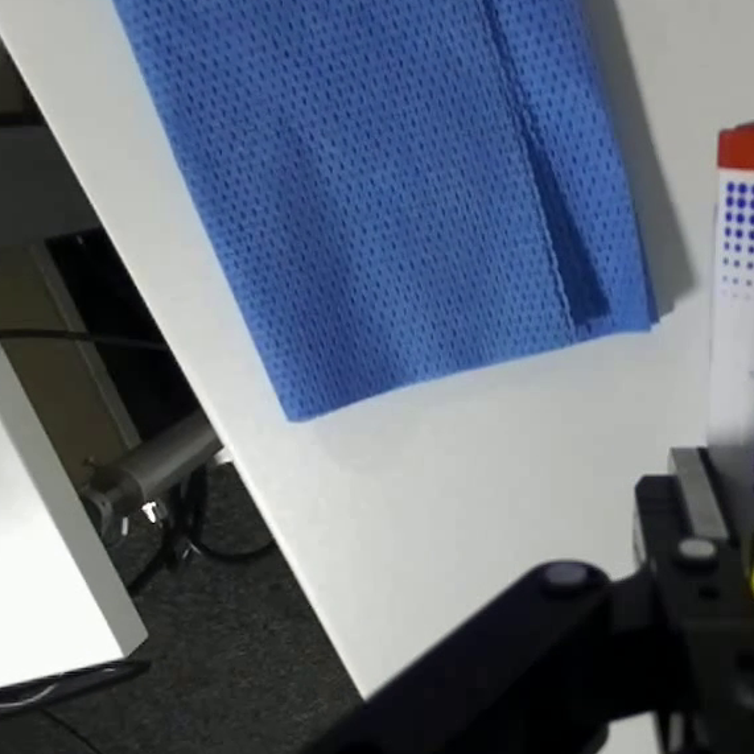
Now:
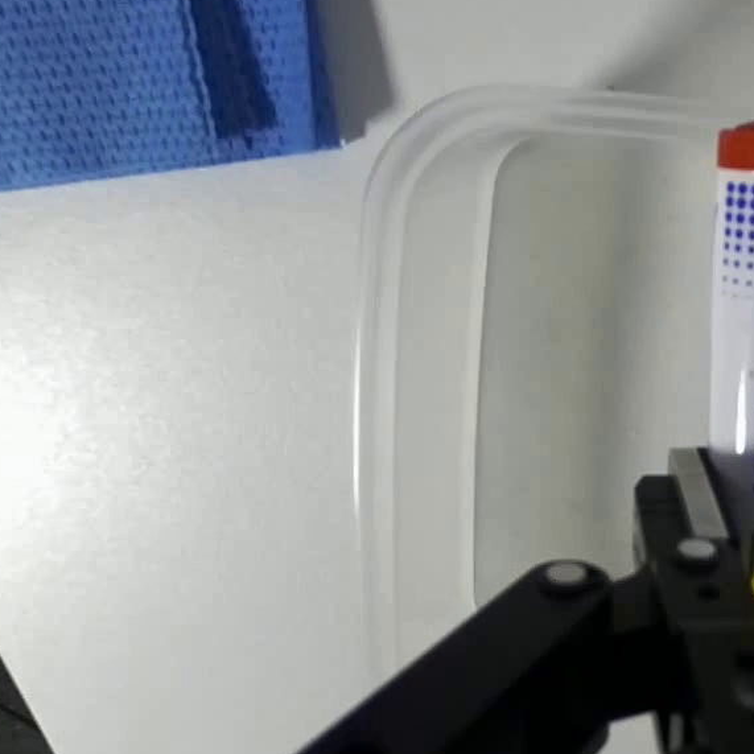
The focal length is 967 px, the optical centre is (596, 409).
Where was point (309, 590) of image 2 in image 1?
hidden
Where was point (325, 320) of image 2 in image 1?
[647, 450]
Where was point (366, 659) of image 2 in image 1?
hidden
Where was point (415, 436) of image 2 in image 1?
hidden
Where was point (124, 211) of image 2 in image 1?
[493, 390]
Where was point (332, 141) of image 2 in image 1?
[654, 320]
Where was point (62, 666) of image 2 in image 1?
hidden
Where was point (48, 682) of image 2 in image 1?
out of view
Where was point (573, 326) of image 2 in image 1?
out of view
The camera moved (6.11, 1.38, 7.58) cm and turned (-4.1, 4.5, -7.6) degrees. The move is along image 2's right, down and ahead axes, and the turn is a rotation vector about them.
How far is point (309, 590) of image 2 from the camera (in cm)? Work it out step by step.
In image 1: hidden, so can't triangulate
Depth ≈ 28.1 cm
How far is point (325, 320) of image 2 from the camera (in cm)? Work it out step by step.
In image 1: (647, 450)
Lens distortion: small
Corrected for the turn = (647, 450) rotated by (4.1, -4.5, 7.6) degrees = (570, 382)
Disparity in x = 570 - 325 = 245 px
Pixels from centre = 570 - 596 = -26 px
Depth = (focal length · move right - pixels from centre · move ahead) / disparity = (967 · 6.11 - (-26) · 7.58) / 245 = (5908.37 - (-197.08)) / 245 = 6105.45 / 245 = 24.9 cm
